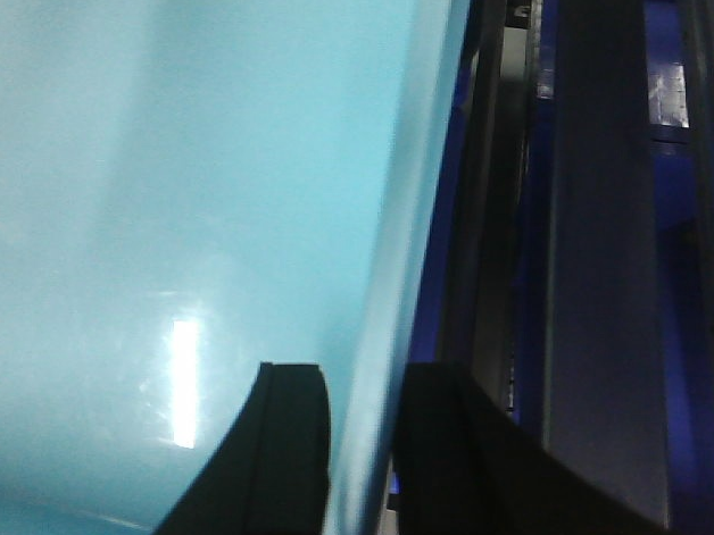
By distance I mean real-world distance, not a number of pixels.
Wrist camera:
Please determine how far apart the point at x=628, y=306 and the point at x=55, y=290 are.
about 21.4cm
Please determine how far apart the point at x=267, y=214 and the point at x=188, y=506 are.
about 15.4cm
Please determine how far apart the point at x=151, y=80 and the point at x=63, y=495 are.
about 16.3cm
Out of the point at x=188, y=506 and the point at x=267, y=214, which one is the farther away?
the point at x=267, y=214
How far is the point at x=628, y=306 from me, looking through this camera?
about 20.4cm
